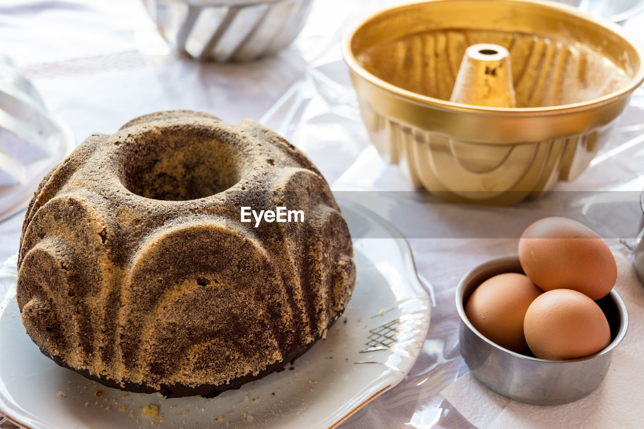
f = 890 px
the brown egg at (567,257) real width = 41 mm
which bigger the brown egg at (567,257) or the metal bowl rim at (521,356) = the metal bowl rim
range to the metal bowl rim at (521,356) = 489 mm
